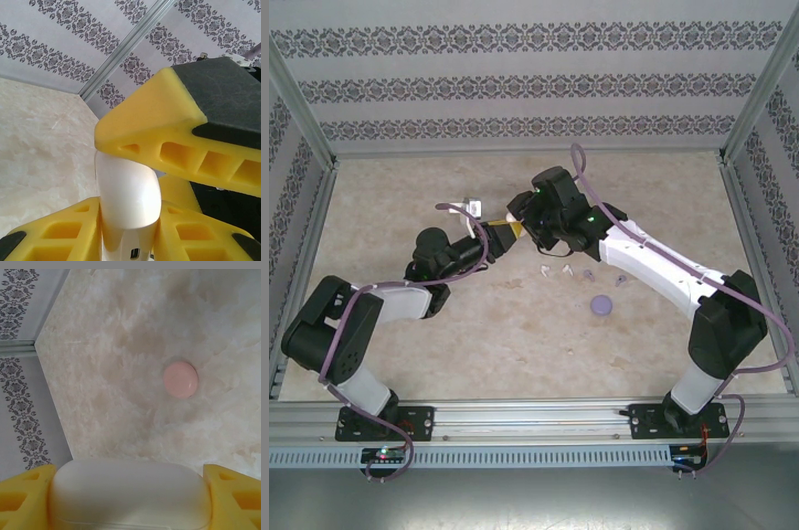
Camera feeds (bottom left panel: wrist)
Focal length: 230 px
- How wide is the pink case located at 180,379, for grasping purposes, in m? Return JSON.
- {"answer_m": 0.047}
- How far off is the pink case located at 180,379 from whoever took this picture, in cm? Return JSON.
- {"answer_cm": 29.3}
